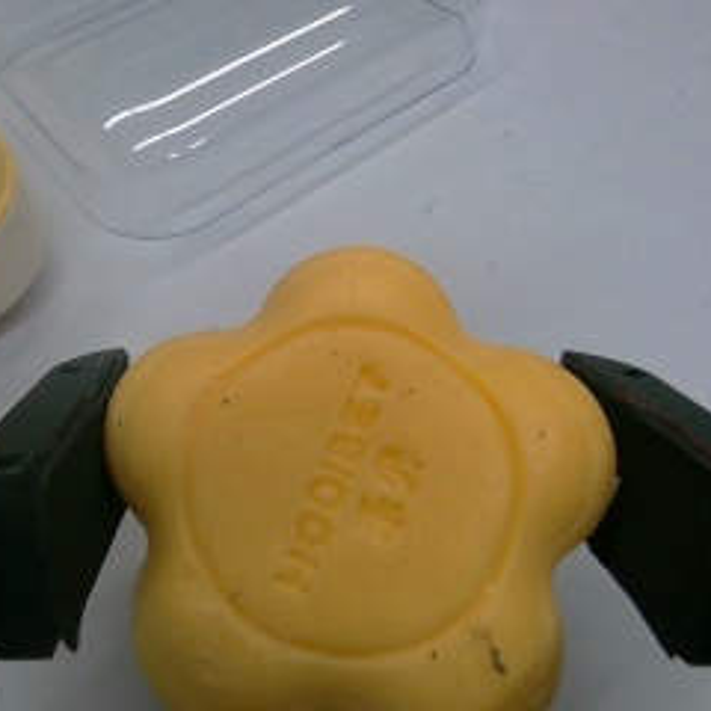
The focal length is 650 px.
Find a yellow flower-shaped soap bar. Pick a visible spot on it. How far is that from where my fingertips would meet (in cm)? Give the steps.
Where the fingertips would meet: pixel (333, 398), depth ≈ 11.4 cm
Yellow flower-shaped soap bar: pixel (362, 457), depth ≈ 6.6 cm
Forward = object depth − fingertip depth = 6.6 − 11.4 = -4.8 cm
Right of the fingertips ≈ -0.1 cm
Down from the fingertips ≈ 0.3 cm
Straight-line distance = √(forward² + right² + down²) = √((-4.8)² + (-0.1)² + 0.3²) = 4.8 cm
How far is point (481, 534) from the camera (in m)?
0.064
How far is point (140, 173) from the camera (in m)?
0.167
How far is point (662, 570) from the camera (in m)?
0.074
